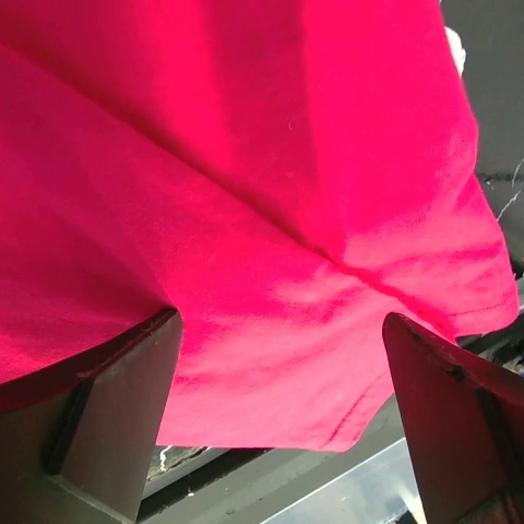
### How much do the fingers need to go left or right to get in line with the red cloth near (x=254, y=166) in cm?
left 0.7

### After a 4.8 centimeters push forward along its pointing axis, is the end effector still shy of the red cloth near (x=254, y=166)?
no

